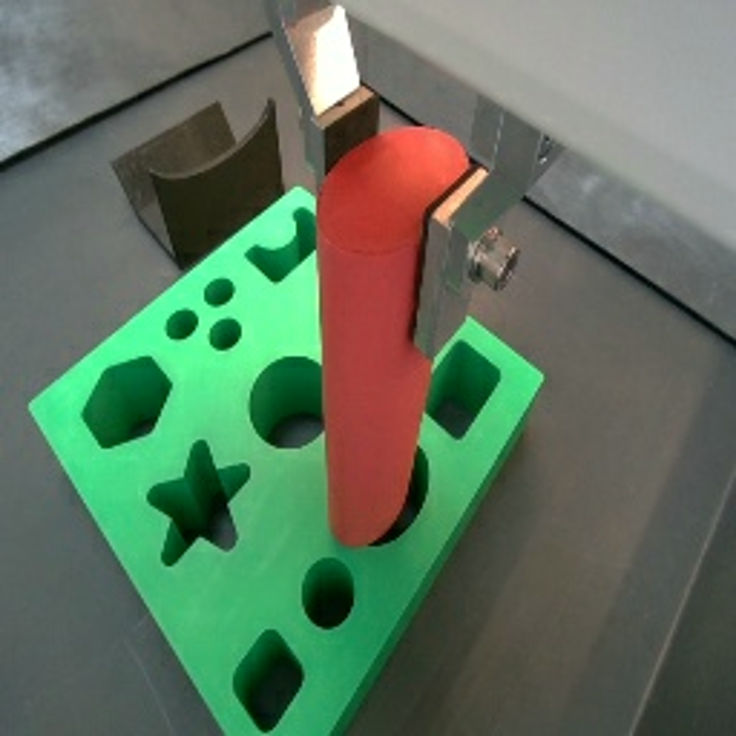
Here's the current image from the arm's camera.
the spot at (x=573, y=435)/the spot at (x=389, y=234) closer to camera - the spot at (x=389, y=234)
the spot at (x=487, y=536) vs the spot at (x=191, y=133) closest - the spot at (x=487, y=536)
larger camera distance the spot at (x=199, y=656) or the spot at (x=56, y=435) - the spot at (x=56, y=435)
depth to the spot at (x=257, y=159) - 40.9 centimeters
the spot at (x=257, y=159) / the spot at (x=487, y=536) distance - 30.9 centimeters
